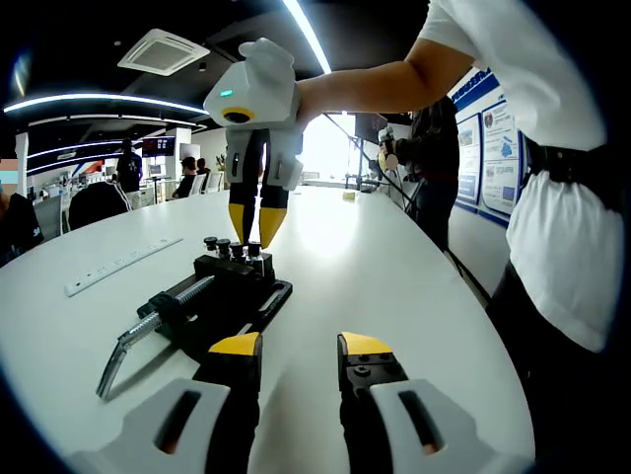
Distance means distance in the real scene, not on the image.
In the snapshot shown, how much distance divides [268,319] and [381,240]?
0.35 metres

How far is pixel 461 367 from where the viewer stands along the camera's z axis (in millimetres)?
123

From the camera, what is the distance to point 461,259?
1911 mm

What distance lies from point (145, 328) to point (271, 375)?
4.29 inches

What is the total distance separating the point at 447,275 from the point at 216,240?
37.3 centimetres

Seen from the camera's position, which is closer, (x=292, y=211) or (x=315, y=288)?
(x=315, y=288)

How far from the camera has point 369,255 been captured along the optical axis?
380 millimetres

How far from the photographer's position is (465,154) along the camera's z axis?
182.9 cm

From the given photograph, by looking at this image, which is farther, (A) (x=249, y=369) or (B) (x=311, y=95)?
(B) (x=311, y=95)

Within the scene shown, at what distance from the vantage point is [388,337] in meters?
0.18

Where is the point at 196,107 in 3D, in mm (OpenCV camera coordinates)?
(-2711, -3235, 3778)

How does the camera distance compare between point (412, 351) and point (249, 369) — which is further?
point (412, 351)

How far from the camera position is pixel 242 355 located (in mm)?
83

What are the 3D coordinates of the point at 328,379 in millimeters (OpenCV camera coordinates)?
(17, 109, 134)

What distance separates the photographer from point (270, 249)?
386 mm

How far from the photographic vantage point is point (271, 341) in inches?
6.77

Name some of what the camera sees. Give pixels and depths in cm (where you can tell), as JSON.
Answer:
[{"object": "white ruler-like strip", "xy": [122, 262]}, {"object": "black vise", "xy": [223, 296], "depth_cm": 19.5}]

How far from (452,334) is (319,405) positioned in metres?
0.16
